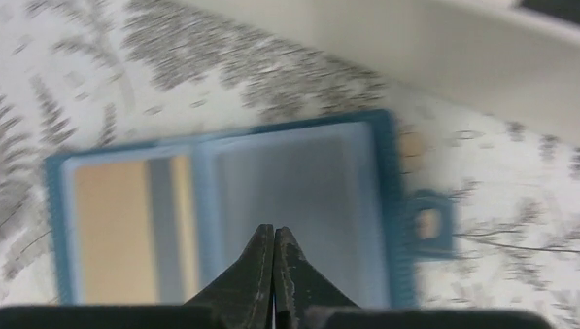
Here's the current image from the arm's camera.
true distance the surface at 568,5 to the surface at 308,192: 0.120 m
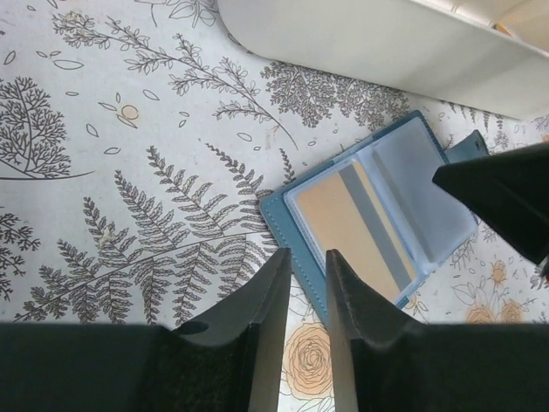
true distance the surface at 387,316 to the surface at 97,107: 0.164 m
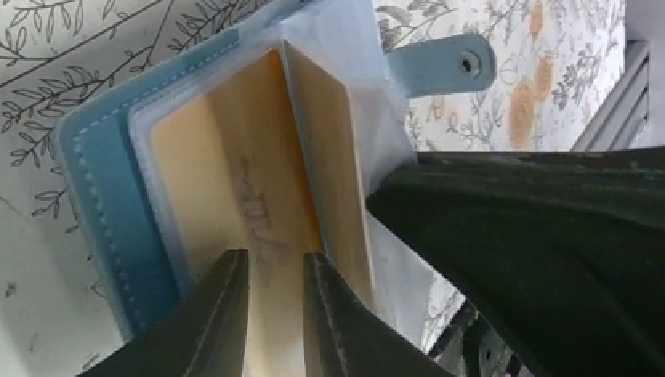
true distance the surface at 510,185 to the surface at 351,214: 0.034 m
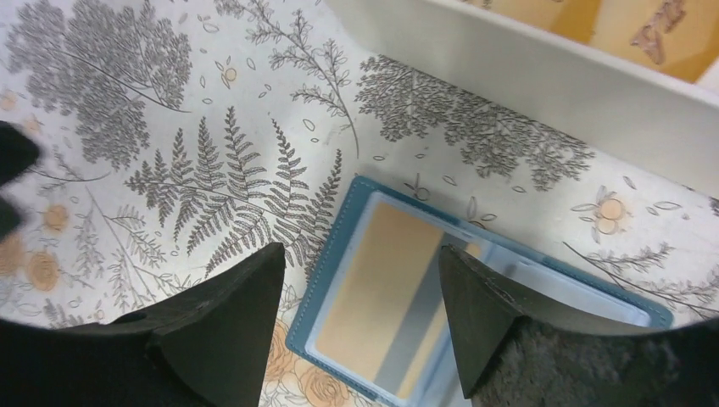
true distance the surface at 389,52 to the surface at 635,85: 0.108 m
